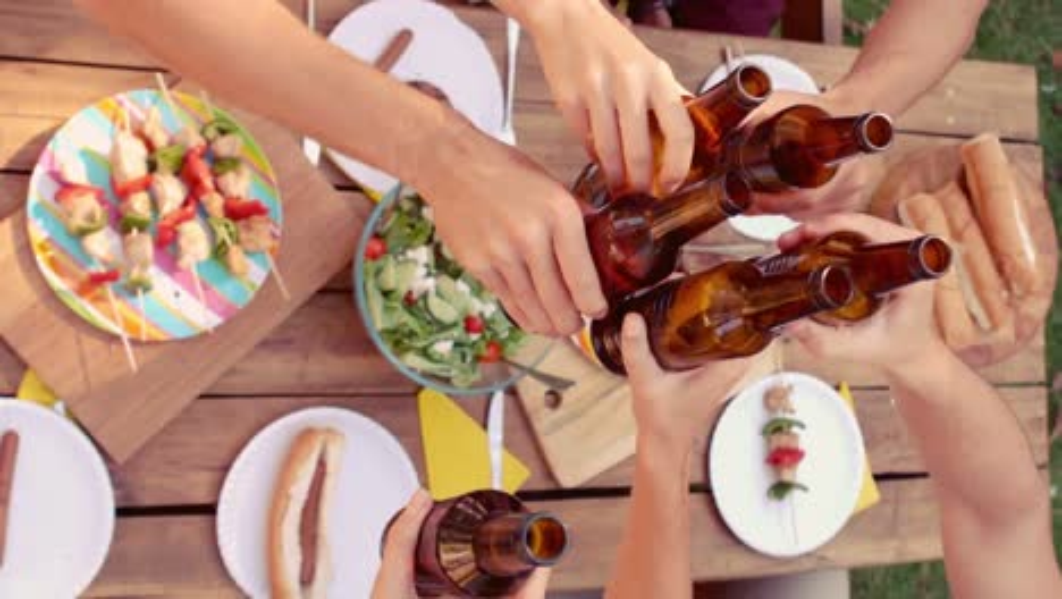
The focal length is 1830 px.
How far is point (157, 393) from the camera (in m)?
1.725
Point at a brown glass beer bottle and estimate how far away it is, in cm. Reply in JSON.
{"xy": [720, 314], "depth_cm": 148.7}
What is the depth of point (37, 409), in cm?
168.5
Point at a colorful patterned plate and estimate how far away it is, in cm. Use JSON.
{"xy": [166, 275], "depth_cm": 172.2}
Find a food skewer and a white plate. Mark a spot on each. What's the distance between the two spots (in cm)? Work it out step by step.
Food skewer: pixel (144, 214), depth ≈ 169.0 cm
White plate: pixel (786, 82), depth ≈ 201.1 cm
Difference in the image plane ≈ 65.7 cm
Depth difference = 201.1 - 169.0 = 32.1 cm
Distance = √(difference in the image plane² + depth difference²) = √(65.7² + 32.1²) = 73.1 cm
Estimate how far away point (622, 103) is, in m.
1.389
